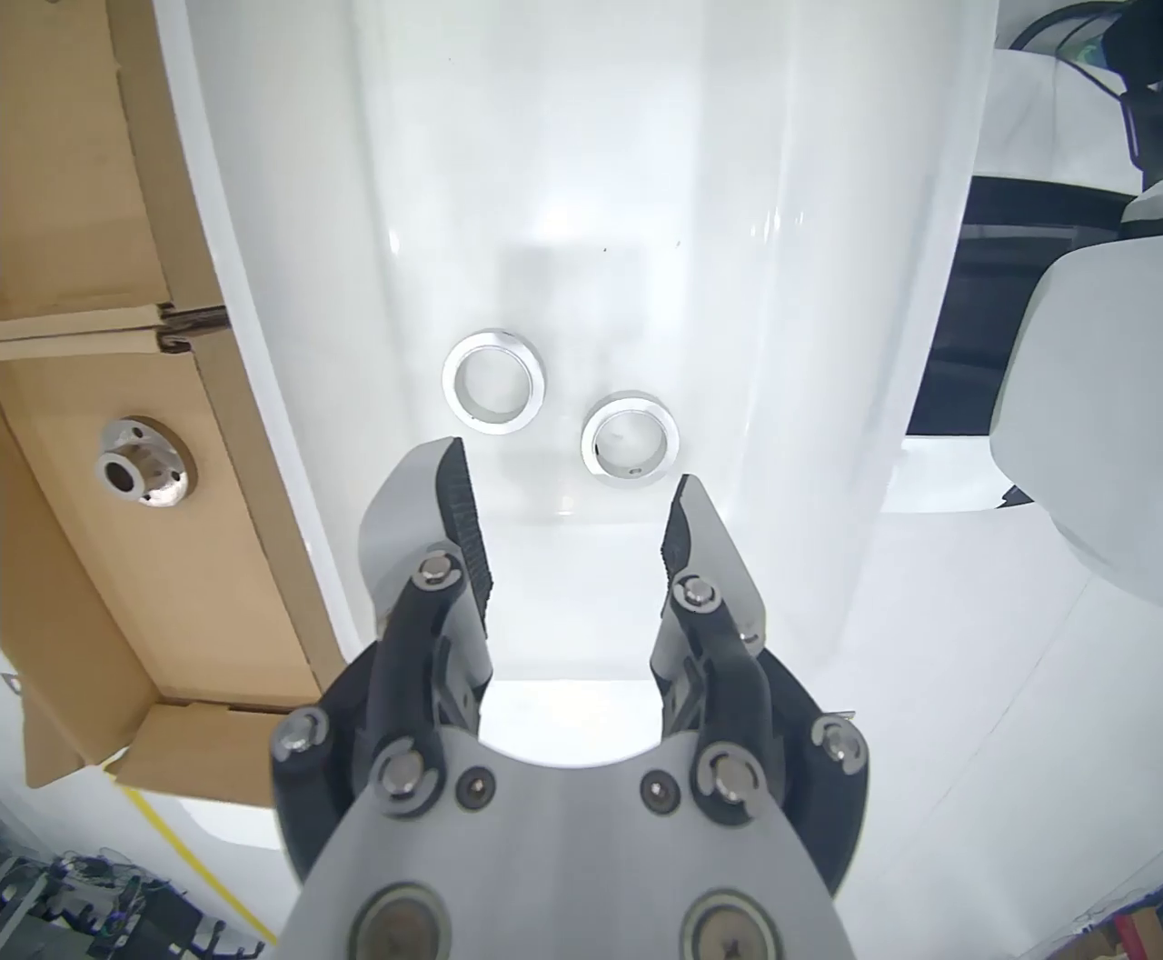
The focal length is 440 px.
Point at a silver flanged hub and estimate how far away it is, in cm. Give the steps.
Position in the image: (144, 463)
Edge pixels: (140, 503), (155, 420)
Size in pixels = √((155 - 140)² + (503 - 420)²) = 84 px
True size ≈ 4.7 cm
Depth = focal length · true size / size in pixels = 440 · 4.7 / 84 = 24.6 cm
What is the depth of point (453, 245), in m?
0.191
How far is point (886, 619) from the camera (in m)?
1.152
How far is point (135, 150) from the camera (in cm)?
12.4
